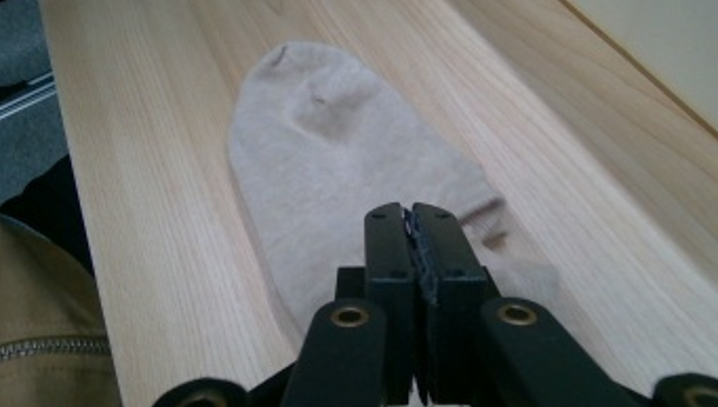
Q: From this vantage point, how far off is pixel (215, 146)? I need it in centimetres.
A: approximately 21.1 cm
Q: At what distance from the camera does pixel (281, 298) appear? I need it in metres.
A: approximately 0.172 m
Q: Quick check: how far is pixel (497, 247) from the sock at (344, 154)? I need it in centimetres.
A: approximately 7.5 cm
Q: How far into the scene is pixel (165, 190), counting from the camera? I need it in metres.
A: approximately 0.204 m
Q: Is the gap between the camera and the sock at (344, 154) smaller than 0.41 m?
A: yes
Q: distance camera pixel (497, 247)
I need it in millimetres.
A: approximately 167 mm
